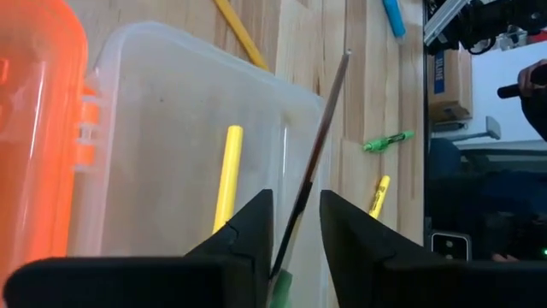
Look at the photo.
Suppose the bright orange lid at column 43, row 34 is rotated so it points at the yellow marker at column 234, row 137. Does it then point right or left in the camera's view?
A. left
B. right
B. right
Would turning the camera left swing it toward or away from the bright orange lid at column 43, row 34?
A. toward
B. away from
A. toward
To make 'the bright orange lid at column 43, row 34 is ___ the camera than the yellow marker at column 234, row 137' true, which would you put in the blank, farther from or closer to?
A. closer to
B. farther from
A. closer to
